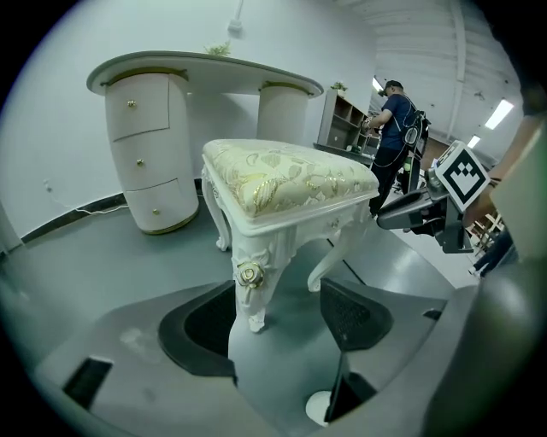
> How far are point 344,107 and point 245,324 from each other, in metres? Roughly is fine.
Close to 1.90 metres.
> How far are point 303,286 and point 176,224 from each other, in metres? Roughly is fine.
Close to 0.64 metres.
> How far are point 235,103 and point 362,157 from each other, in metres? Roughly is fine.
Close to 1.26 metres.
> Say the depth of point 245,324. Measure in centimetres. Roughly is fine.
32 centimetres from the camera.
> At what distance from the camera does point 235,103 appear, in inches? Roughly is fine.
28 inches or so.
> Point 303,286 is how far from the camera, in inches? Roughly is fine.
I'd estimate 17 inches.
